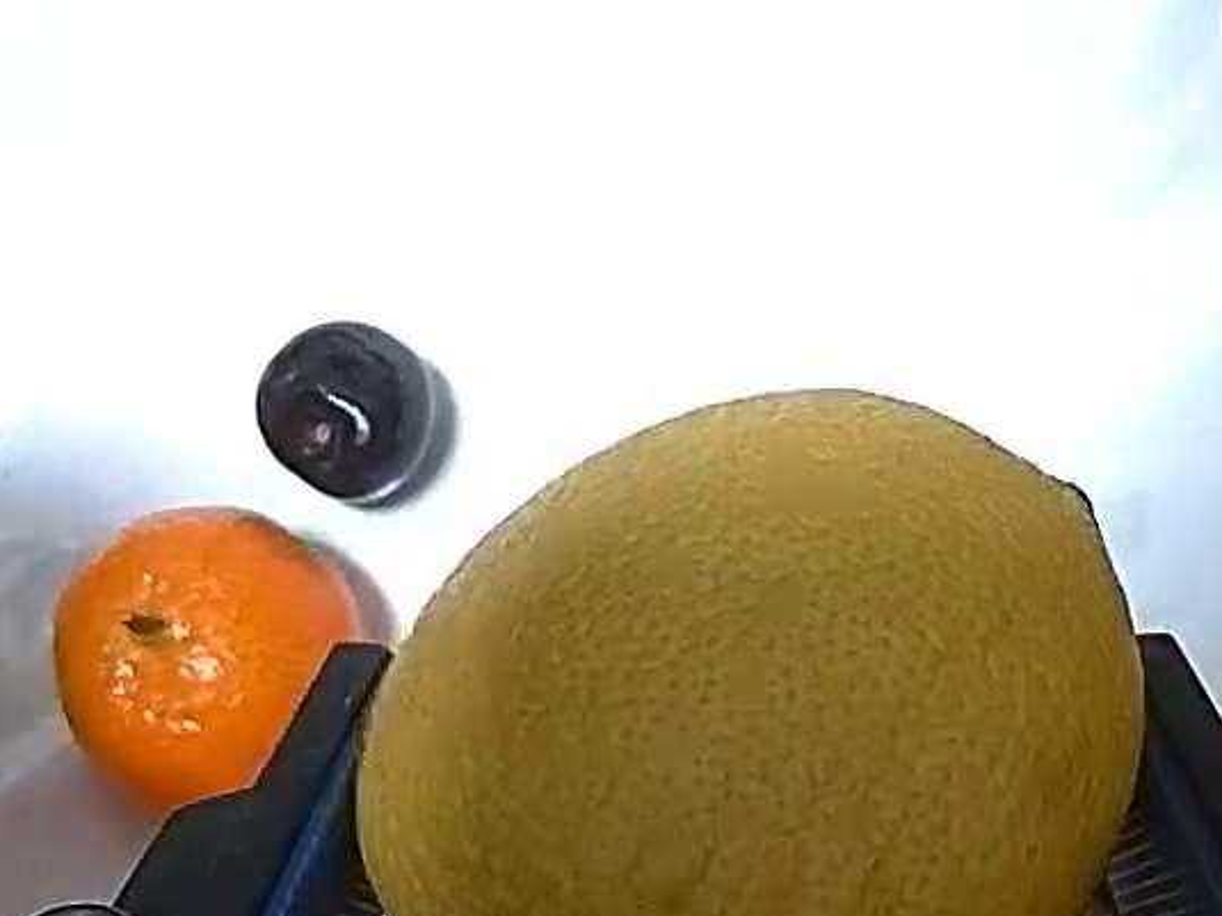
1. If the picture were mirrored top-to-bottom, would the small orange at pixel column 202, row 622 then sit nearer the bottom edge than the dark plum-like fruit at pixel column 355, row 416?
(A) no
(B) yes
(A) no
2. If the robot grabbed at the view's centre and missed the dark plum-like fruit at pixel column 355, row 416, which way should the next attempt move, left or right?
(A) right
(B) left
(B) left
